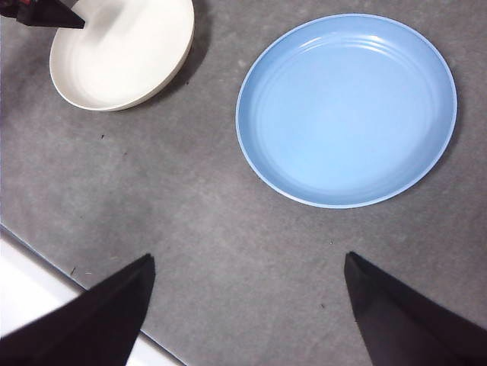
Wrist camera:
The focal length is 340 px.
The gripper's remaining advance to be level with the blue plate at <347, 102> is 244 millimeters.
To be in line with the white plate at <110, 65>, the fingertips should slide 177 millimeters left.
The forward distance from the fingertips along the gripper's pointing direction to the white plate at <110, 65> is 359 millimeters.
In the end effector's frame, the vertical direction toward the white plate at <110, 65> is up.
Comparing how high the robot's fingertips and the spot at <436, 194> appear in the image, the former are lower.
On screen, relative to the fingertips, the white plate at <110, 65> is higher.
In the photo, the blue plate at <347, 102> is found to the right of the gripper.
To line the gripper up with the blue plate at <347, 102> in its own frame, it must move 22 millimeters up.
